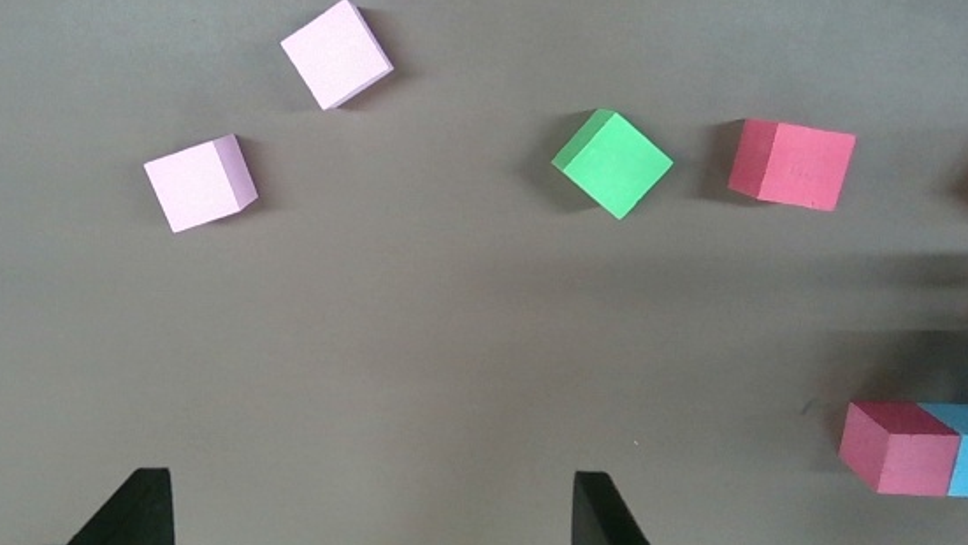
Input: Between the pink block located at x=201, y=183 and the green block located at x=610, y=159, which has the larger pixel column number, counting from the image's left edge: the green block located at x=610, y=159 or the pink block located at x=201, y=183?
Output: the green block
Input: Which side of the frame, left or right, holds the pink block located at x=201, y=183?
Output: left
